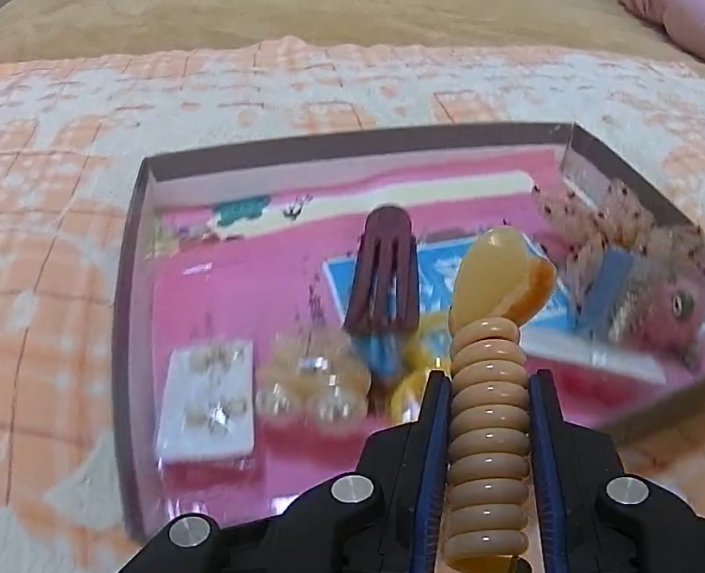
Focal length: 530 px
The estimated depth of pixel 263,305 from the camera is 10.3 in.
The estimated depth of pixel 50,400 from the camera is 8.4 in.
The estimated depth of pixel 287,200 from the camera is 12.8 in.
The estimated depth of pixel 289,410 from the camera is 7.8 in.
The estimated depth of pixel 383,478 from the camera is 3.3 in.
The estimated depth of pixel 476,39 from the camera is 24.8 in.
